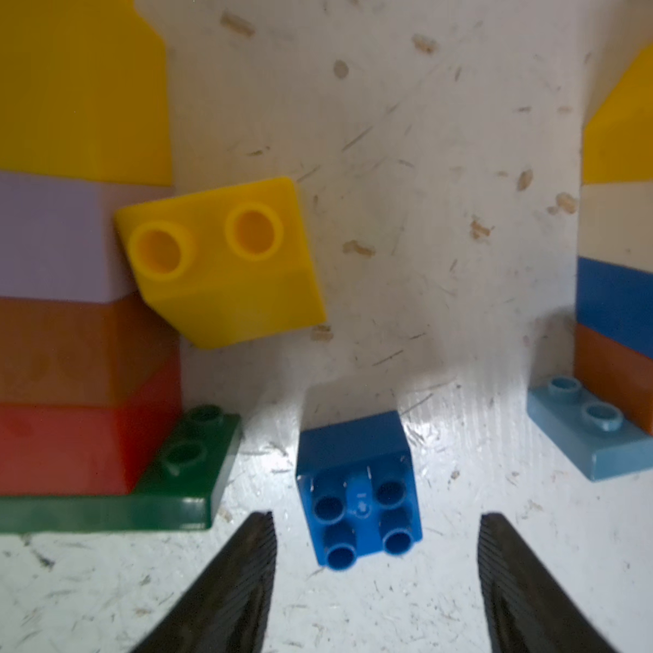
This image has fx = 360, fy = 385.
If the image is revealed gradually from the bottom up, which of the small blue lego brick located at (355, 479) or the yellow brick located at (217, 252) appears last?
the yellow brick

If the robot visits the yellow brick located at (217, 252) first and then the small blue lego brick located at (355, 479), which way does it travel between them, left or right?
right

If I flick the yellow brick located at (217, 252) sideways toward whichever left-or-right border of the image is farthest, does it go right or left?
right

